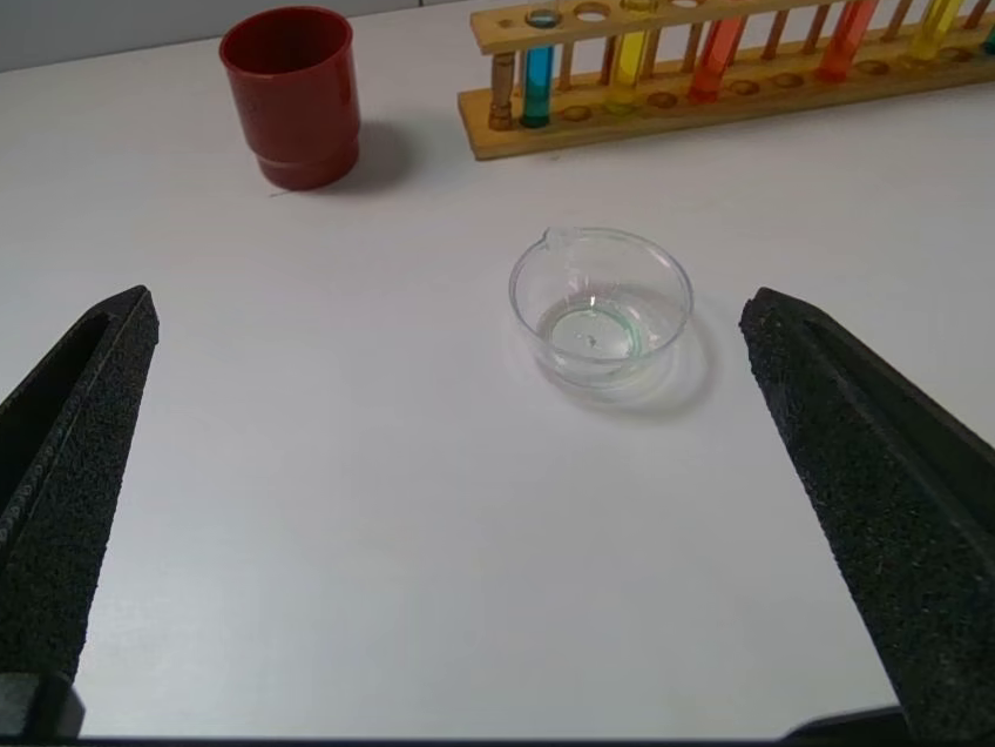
The physical length of the dark red cup near (293, 94) comes to roughly 4.5 inches.
From the lens, the dark red cup near (293, 94) is about 17.4 inches away.
The dark red cup near (293, 94) measures 3.0 inches across.
